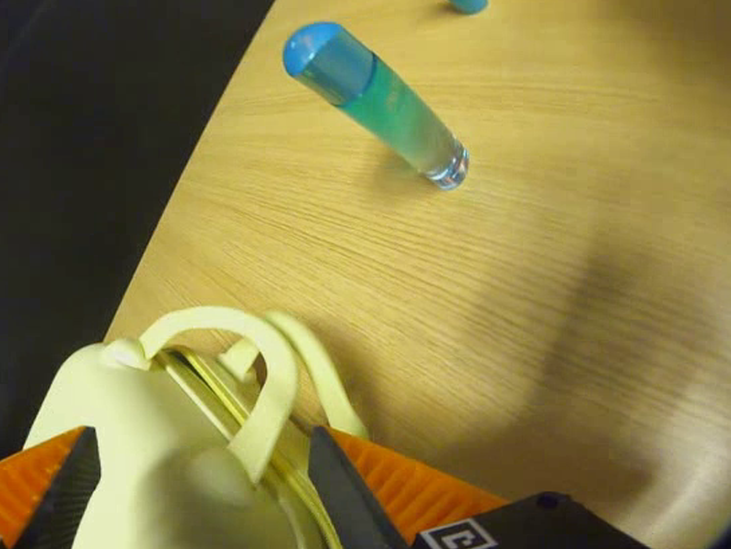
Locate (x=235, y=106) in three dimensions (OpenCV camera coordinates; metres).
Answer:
(-0.146, -0.233, 0.470)

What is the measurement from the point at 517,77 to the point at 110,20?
434 millimetres

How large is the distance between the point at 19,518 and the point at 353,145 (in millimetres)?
317

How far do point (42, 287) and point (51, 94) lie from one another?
28.4 centimetres

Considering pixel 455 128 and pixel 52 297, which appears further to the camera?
pixel 52 297

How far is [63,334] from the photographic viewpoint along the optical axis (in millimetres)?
469

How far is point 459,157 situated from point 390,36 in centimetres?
17.2

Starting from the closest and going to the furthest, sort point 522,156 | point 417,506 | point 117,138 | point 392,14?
point 417,506 → point 522,156 → point 392,14 → point 117,138

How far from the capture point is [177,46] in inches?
16.37

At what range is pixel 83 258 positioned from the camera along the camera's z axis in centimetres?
46.0

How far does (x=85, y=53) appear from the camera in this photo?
1.121 ft

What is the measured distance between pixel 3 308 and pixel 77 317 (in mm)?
106

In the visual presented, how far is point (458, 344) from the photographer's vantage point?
0.214 metres

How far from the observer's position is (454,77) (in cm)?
26.0

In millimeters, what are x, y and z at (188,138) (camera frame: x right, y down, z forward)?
(-218, -201, 492)

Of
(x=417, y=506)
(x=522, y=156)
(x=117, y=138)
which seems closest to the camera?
(x=417, y=506)

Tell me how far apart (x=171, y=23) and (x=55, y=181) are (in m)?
0.270

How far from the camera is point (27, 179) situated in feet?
1.215

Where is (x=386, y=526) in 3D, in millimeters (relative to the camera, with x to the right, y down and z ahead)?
(12, 66, 86)

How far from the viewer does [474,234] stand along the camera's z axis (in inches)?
8.98

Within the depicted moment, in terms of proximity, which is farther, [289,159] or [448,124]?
[289,159]

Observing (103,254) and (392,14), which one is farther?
(103,254)

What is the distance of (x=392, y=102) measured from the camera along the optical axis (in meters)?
0.181
